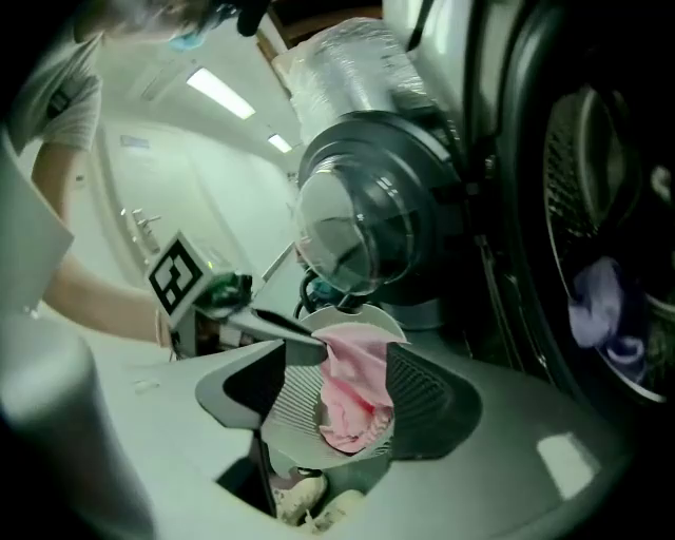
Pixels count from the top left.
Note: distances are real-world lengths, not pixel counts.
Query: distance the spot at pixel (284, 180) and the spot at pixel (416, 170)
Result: Looks like 4.68 m.
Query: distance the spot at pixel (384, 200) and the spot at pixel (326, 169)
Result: Looks like 0.13 m.
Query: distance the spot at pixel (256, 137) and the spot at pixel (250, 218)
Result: Looks like 2.28 m.
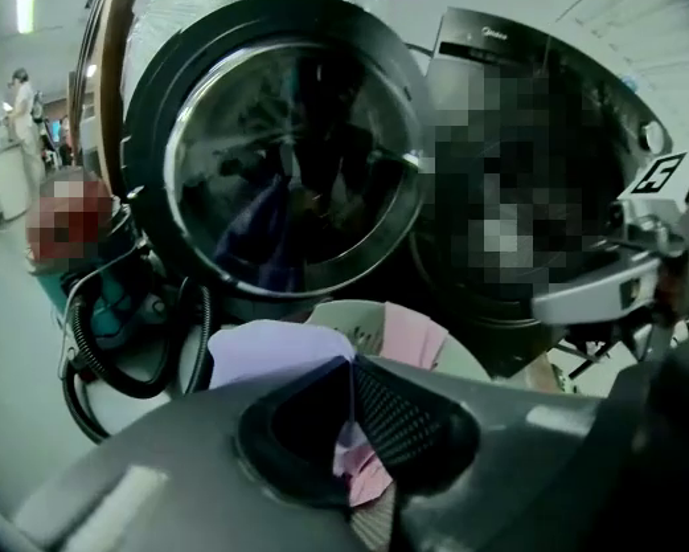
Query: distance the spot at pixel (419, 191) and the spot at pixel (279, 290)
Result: Looks like 0.21 m.
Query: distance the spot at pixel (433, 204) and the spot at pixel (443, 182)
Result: Looks like 0.05 m.
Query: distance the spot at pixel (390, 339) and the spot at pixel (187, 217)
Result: Looks like 0.35 m.
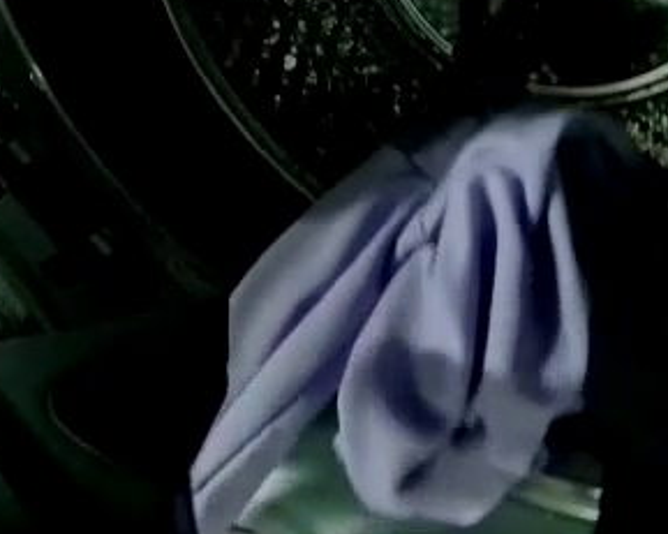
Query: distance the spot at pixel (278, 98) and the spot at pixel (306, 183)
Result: Looks like 0.16 m.
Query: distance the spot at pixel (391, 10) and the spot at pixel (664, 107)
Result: Looks like 0.41 m.
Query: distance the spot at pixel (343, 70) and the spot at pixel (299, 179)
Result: Looks like 0.23 m.
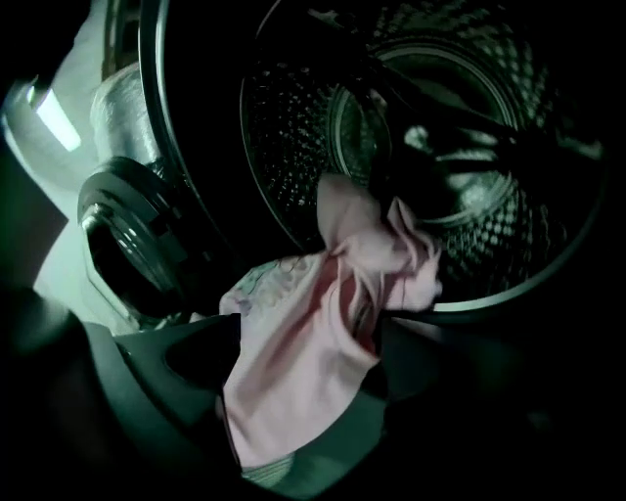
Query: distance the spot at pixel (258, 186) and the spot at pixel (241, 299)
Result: Looks like 0.16 m.
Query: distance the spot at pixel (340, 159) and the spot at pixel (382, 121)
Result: Looks like 0.19 m.
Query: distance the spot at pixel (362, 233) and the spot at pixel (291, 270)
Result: Looks like 0.09 m.
